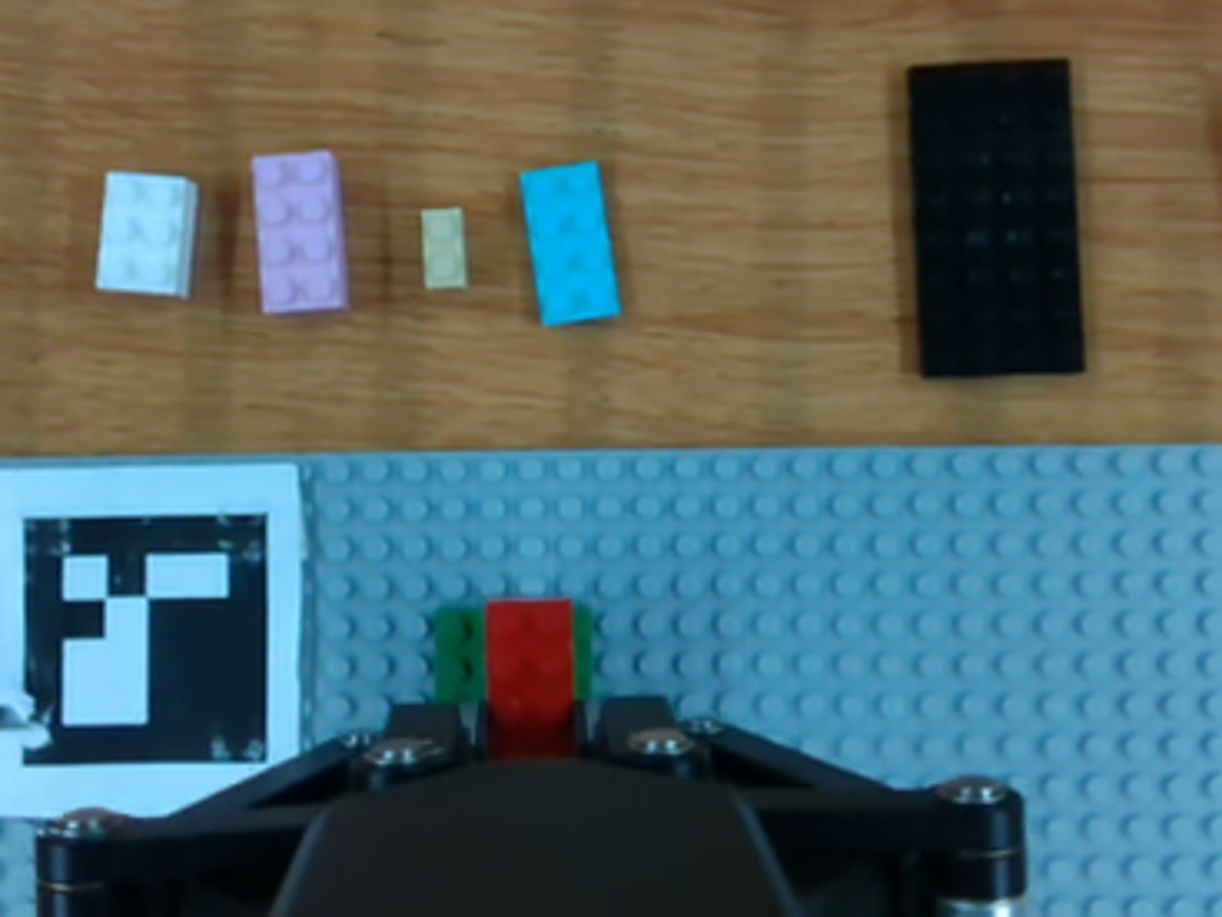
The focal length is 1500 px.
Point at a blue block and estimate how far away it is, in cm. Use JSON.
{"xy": [562, 191], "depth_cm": 30.8}
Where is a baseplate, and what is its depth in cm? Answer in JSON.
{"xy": [1203, 636], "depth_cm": 30.2}
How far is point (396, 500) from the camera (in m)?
0.31
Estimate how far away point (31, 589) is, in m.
0.31
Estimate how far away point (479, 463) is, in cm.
31.0
